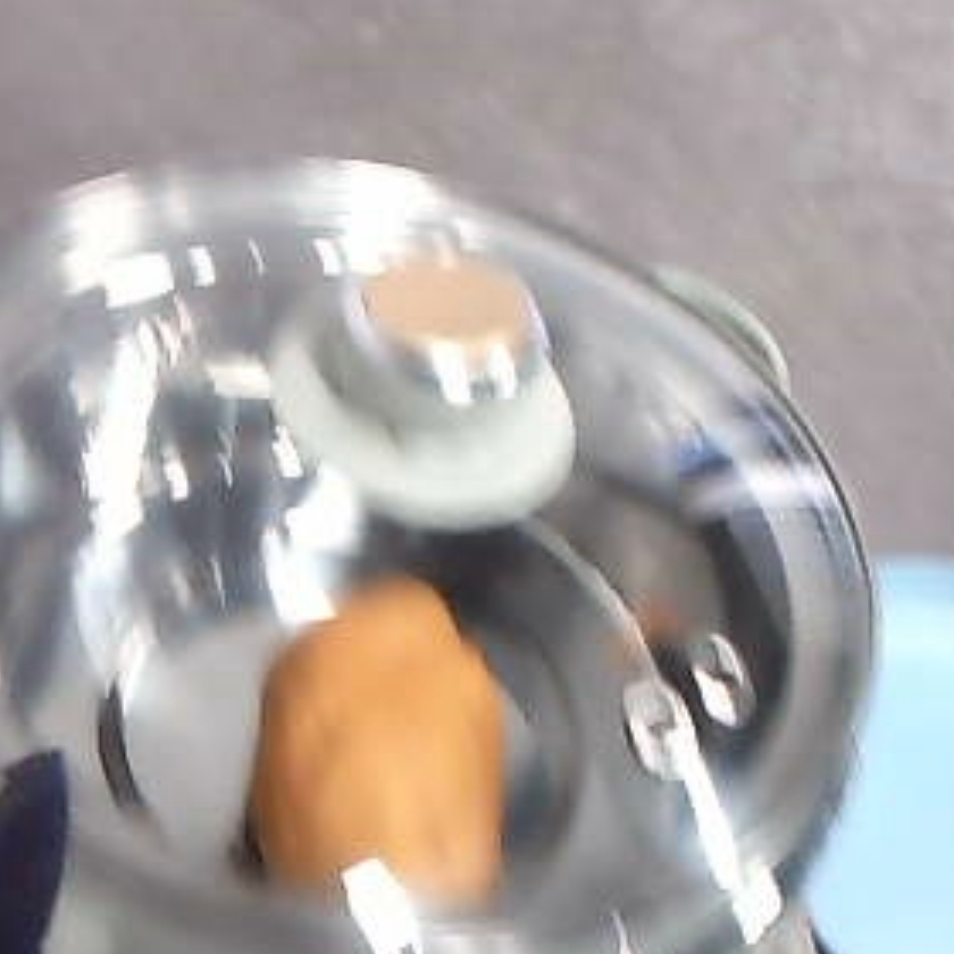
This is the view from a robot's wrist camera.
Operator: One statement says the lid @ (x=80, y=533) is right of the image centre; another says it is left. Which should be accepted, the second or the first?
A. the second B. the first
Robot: A. the second
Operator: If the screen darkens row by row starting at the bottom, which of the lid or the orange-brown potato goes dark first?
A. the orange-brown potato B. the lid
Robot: A. the orange-brown potato
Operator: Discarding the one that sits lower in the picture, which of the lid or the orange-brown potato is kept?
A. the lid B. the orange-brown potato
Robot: A. the lid
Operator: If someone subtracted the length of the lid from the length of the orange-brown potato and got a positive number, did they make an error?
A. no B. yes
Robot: B. yes
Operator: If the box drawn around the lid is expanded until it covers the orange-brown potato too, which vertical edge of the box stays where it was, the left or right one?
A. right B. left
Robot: B. left
